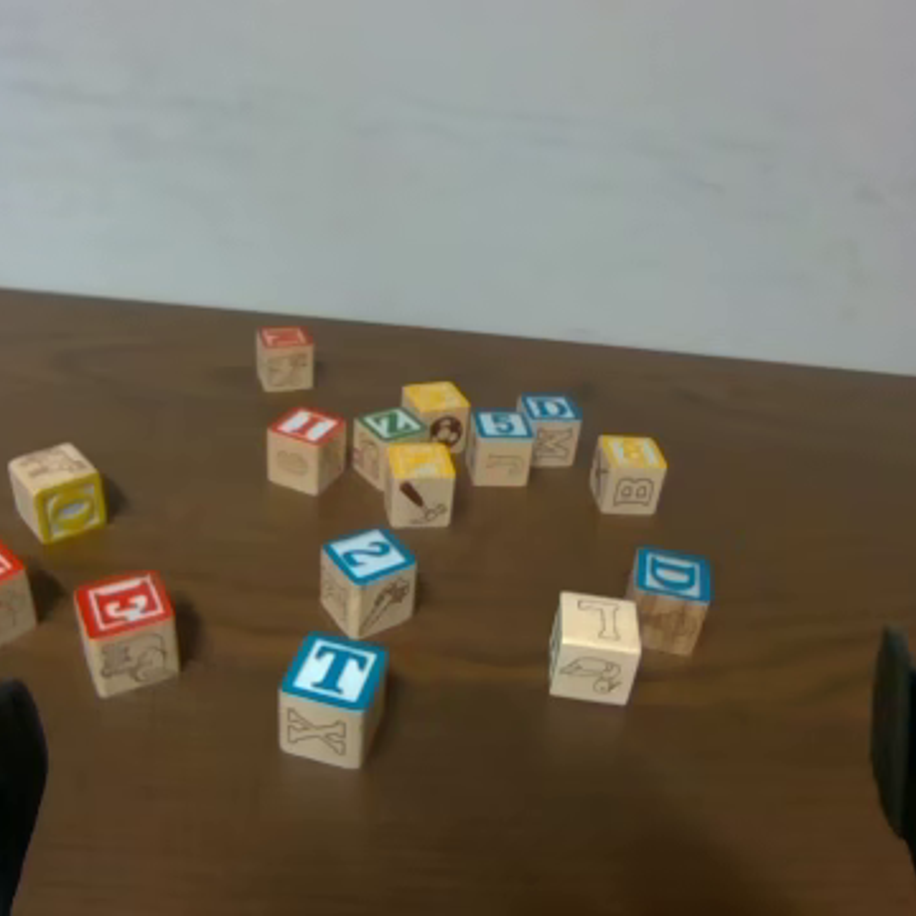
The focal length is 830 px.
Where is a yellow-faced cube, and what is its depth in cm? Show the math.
Location: (57, 479)
Endpoints: (44, 451), (73, 536)
Apparent size = √((73 - 44)² + (536 - 451)²) = 90 px
Real size ≈ 4.0 cm
Distance from the camera = focal length · real size / apparent size = 830 · 4.0 / 90 = 36.9 cm
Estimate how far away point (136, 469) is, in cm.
42.6
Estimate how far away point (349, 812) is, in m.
0.273
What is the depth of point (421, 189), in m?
0.569
